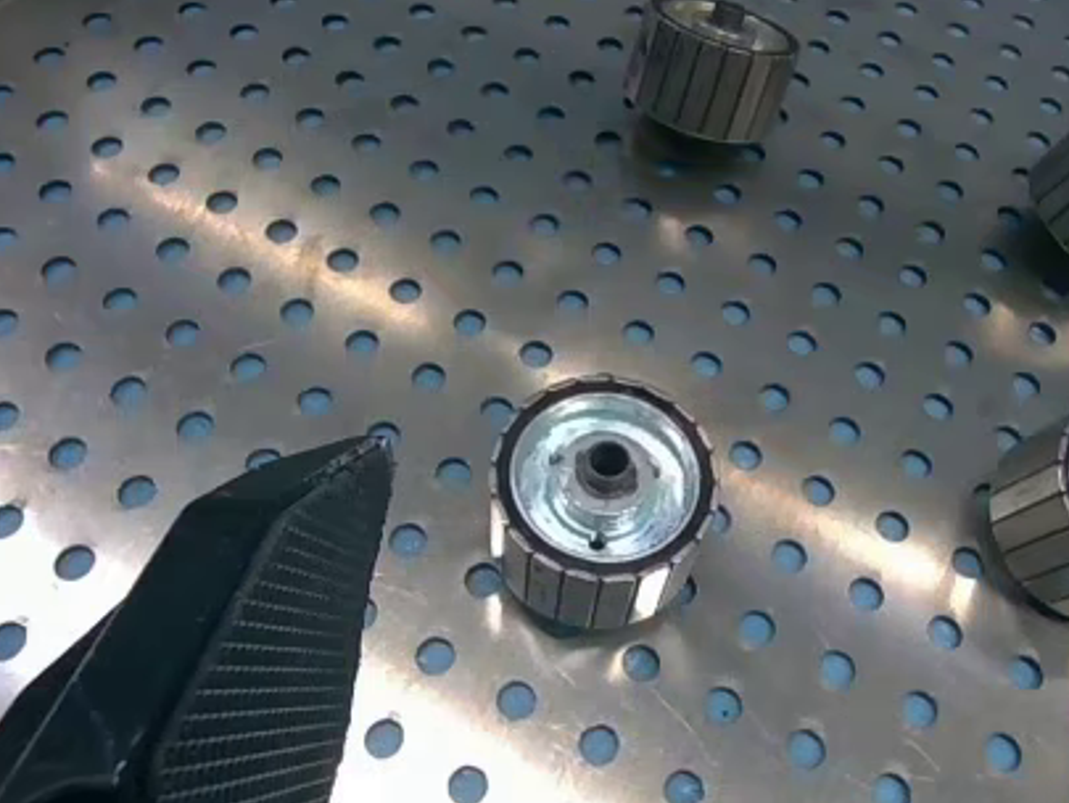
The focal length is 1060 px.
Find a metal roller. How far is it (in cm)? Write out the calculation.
Position in the image: (711, 67)
Endpoints: (637, 45), (783, 93)
Apparent span = sqrt((783 - 637)**2 + (93 - 45)**2) = 154 px
Actual span ~ 3.6 cm
Depth = focal length * actual span / apparent span = 1060 * 3.6 / 154 = 24.8 cm
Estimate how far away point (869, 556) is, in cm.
20.9
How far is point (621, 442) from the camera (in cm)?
18.0
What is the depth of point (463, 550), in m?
0.20
